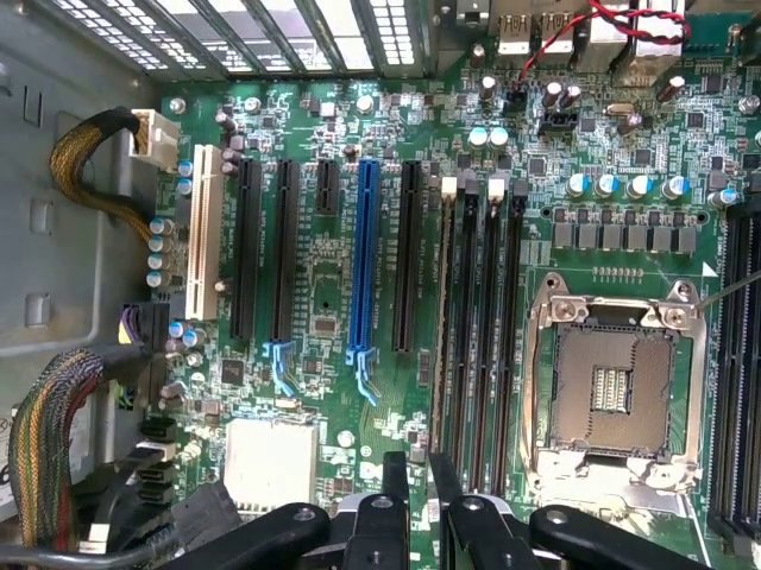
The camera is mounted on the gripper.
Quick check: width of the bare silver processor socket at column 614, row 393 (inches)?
3.1 in
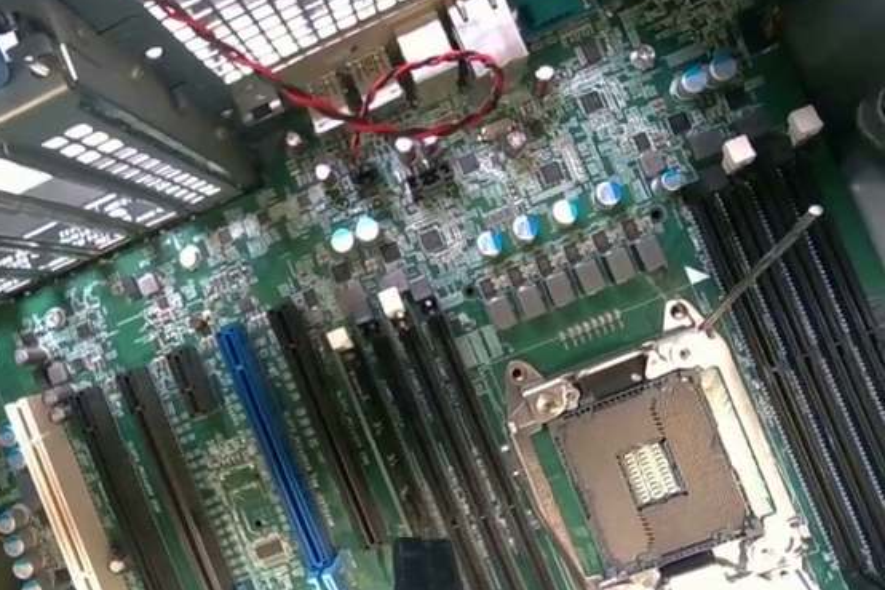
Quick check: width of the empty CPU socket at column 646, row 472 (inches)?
2.0 in
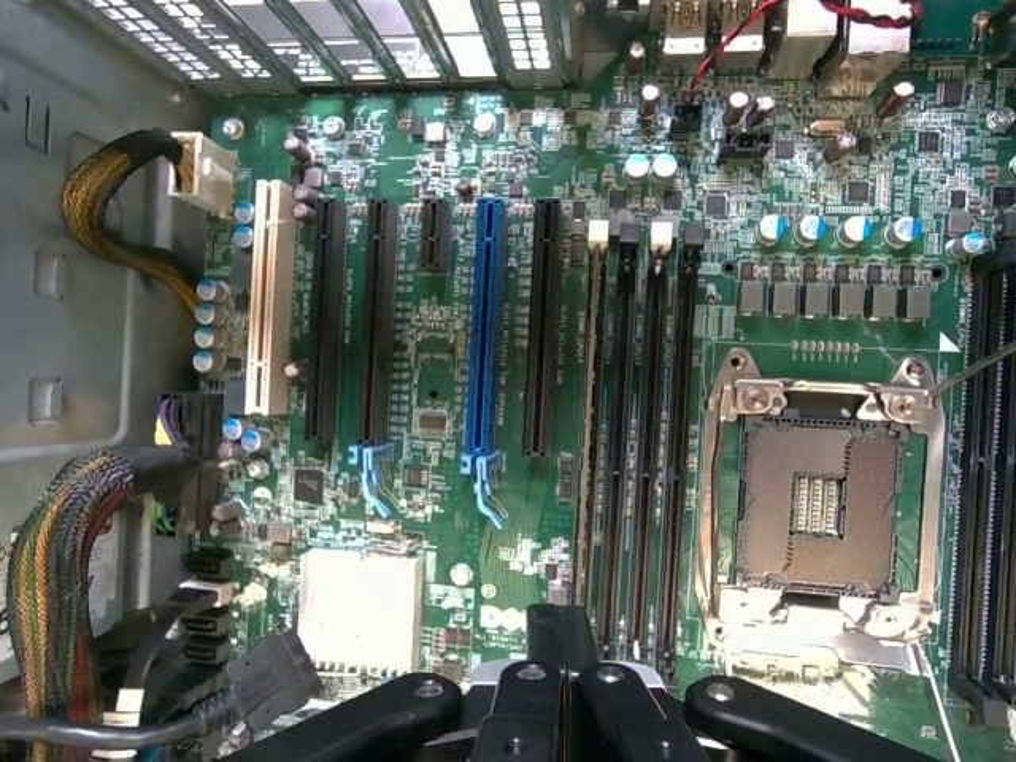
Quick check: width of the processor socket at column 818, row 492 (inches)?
3.1 in
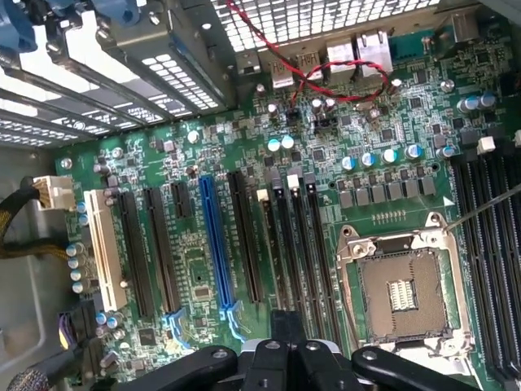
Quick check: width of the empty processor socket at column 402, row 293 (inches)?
1.9 in
